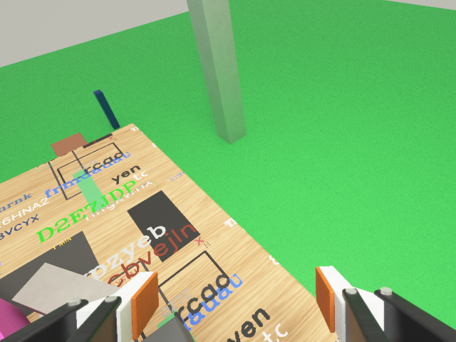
(1) Which way to the block seen at (60, 289) from the tool tip, left or right? Tell me briefly.
Solution: My answer: left.
(2) How far are the pincers' tips from the point at (89, 235)? Tell me briefly.
Solution: Close to 32.2 centimeters.
(3) What's the along-axis gap between the gripper tips and the block seen at (60, 289)? Tell me briefly.
Solution: About 14.9 centimeters, forward only.
(4) How far in front of the end effector tip, along its axis, is the point at (74, 217)? Tell me briefly.
Solution: 26.1 centimeters or so.
(5) Does the point at (260, 259) lie on the left-hand or right-hand side of the gripper? Tell me briefly.
Solution: Right for the point at (260, 259).
